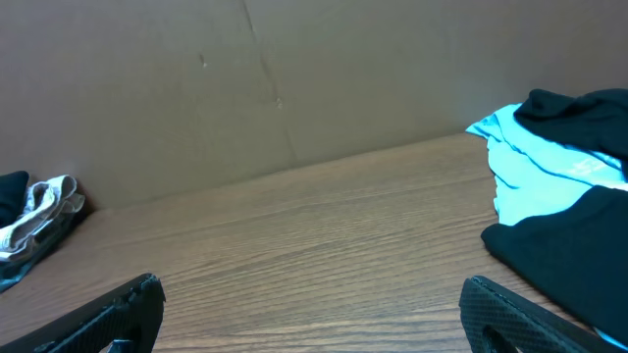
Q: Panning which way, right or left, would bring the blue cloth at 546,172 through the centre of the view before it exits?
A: right
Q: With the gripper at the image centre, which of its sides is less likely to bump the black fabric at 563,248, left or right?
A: left
